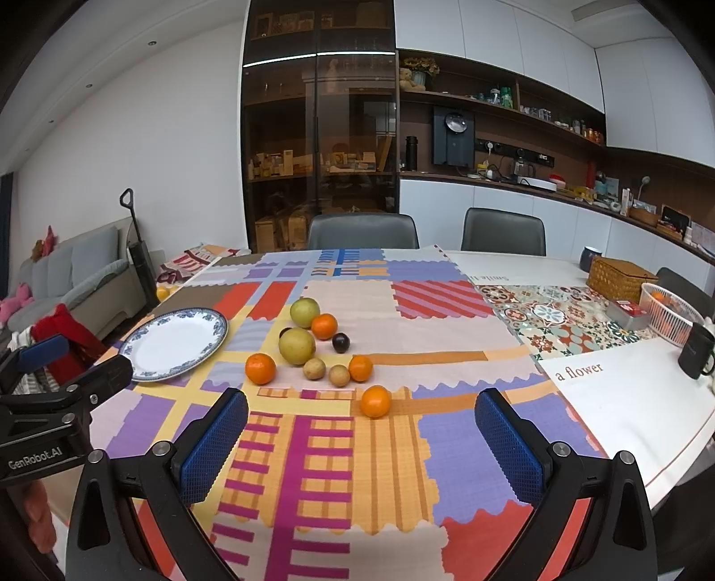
Using top-left origin pixel coordinates, which of the large yellow-green fruit @ column 296, row 346 or the black mug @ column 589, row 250 has the minimum vertical coordinate?
the black mug

Name the side of the large yellow-green fruit @ column 296, row 346 where the black mug is, right or left.
right

If the photo is rotated 90 degrees clockwise, which ends up farther left: the black mug or the large yellow-green fruit @ column 296, row 346?
the large yellow-green fruit

If the large yellow-green fruit @ column 296, row 346 tows the black mug behind it, which way is the pair heading in the image, right or left?
left

Pulled directly away from the camera, would the large yellow-green fruit @ column 296, row 346 lead the way ahead of the black mug?
no

